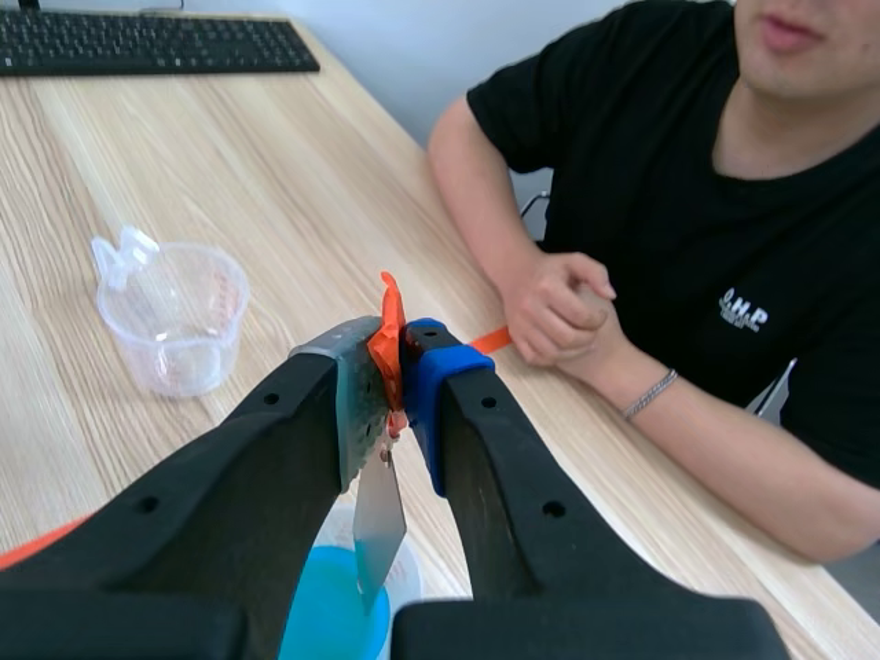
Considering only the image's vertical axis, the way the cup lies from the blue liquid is up.
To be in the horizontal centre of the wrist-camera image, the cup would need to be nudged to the right.
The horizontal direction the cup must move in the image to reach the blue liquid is right.
